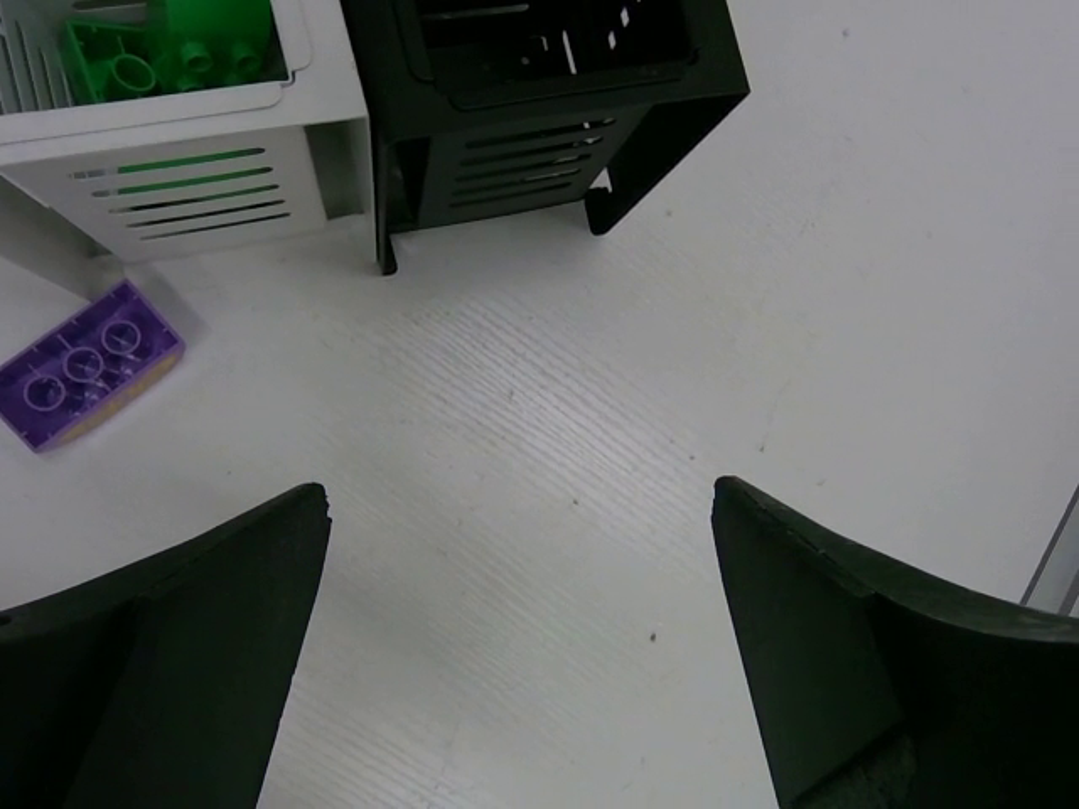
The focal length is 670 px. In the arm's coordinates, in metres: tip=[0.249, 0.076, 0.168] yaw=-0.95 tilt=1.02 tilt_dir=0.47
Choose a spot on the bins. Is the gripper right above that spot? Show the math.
Bins: pixel (526, 166)
Spot straight below the gripper: (449, 496)
Gap right in the picture: about 0.018 m
Gap up in the picture: about 0.114 m
Picture right, in the arm's axes = (cos(yaw), sin(yaw)) = (cos(-0.95), sin(-0.95)) = (0.582, -0.813)
Picture up, in the arm's axes = (-sin(yaw), cos(yaw)) = (0.813, 0.582)
Move = gap right * picture right + gap up * picture up = 0.018 * (0.582, -0.813) + 0.114 * (0.813, 0.582) = (0.103, 0.052) m
New position = tip + move = (0.249, 0.076) + (0.103, 0.052) = (0.352, 0.128) m
Length of the move = sqrt(0.103^2 + 0.052^2) = 0.115 m
Lined up (within 0.02 m)? 0.115 >= 0.02, so no
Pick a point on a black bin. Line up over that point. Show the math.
Black bin: pixel (540, 118)
Spot straight below the gripper: (449, 496)
Gap right in the picture: about 0.010 m
Gap up in the picture: about 0.100 m
Picture right, in the arm's axes = (cos(yaw), sin(yaw)) = (cos(-0.95), sin(-0.95)) = (0.582, -0.813)
Picture up, in the arm's axes = (-sin(yaw), cos(yaw)) = (0.813, 0.582)
Move = gap right * picture right + gap up * picture up = 0.010 * (0.582, -0.813) + 0.100 * (0.813, 0.582) = (0.087, 0.050) m
New position = tip + move = (0.249, 0.076) + (0.087, 0.050) = (0.336, 0.126) m
Length of the move = sqrt(0.087^2 + 0.050^2) = 0.100 m
Lined up already (within 0.02 m)? 0.100 >= 0.02, so no
